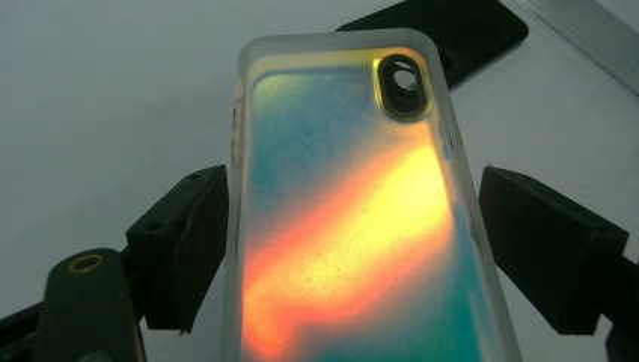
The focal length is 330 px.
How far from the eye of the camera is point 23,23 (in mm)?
183

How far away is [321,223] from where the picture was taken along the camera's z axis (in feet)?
0.28

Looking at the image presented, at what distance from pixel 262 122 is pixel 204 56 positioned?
0.13 m

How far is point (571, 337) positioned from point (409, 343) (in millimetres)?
152

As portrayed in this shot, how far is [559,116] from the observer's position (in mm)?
240

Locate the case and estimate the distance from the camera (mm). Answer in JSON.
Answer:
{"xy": [354, 219], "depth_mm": 85}

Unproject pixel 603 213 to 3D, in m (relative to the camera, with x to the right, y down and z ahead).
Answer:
(0.182, 0.021, 0.208)

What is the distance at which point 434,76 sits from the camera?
4.01 inches

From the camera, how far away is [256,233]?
0.08 m

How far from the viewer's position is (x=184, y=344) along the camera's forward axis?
13.2cm

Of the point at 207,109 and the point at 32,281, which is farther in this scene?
the point at 207,109

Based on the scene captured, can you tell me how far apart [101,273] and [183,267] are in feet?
0.05

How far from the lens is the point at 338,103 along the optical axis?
10.1 centimetres

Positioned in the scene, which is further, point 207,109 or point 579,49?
point 579,49

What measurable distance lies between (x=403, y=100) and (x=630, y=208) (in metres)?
0.22

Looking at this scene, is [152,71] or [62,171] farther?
[152,71]

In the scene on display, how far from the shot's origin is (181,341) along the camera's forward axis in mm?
133

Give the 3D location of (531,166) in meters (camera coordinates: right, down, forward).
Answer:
(0.139, -0.010, 0.213)
